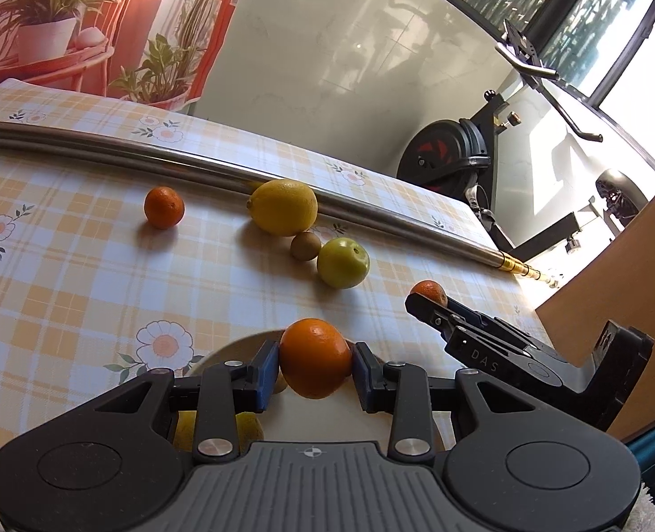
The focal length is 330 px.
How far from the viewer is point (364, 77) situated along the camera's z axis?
1.29m

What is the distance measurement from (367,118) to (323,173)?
1167 mm

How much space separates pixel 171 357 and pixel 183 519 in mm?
176

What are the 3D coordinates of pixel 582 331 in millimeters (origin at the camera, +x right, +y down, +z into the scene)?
(444, 111, 448)

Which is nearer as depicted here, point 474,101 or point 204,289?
point 204,289

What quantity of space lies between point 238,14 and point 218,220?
44.93 inches

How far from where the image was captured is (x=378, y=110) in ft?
4.69

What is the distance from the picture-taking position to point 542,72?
680 millimetres

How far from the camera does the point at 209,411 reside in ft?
0.24

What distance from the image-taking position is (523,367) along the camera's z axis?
7.29 inches

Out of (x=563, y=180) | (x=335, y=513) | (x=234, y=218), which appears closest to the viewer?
(x=335, y=513)

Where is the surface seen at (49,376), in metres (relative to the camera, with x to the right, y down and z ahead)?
(-0.166, 0.066, 0.141)

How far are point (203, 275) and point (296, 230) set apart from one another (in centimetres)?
9.6

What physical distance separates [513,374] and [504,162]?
54.38 inches

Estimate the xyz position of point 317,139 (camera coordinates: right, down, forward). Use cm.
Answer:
(-4.4, -59.2, 148.8)

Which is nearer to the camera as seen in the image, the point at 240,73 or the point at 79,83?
the point at 79,83

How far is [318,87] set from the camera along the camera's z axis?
128.9cm

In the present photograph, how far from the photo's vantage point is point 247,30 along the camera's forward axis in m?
1.02

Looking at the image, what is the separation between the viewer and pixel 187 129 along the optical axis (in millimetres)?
377

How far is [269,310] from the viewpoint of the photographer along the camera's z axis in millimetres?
260

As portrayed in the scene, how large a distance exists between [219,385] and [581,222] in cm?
101.9

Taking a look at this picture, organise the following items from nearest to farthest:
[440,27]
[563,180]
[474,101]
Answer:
1. [563,180]
2. [440,27]
3. [474,101]

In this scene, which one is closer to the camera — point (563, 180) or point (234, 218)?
point (234, 218)
